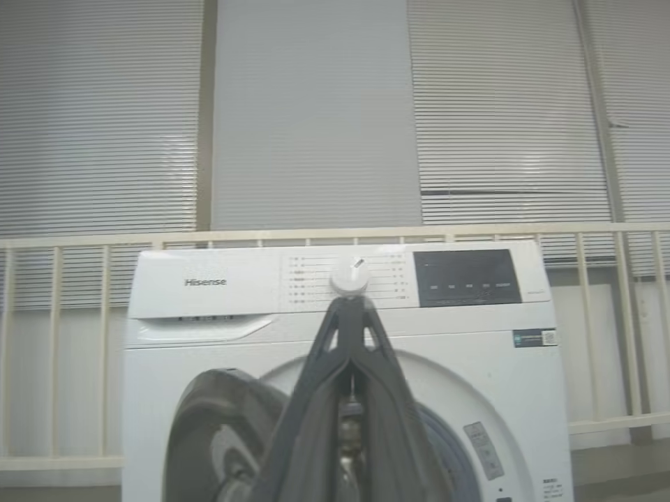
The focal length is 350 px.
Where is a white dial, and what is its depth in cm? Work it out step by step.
Position in the image: (350, 277)
Edges: (331, 276), (369, 276)
Size in the image = 369 − 331 = 38 px
Actual size ≈ 4.9 cm
Distance = focal length × actual size / size in the image = 350 × 4.9 / 38 = 45.1 cm
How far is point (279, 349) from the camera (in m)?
0.42
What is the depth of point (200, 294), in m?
0.42
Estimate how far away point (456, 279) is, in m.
0.46
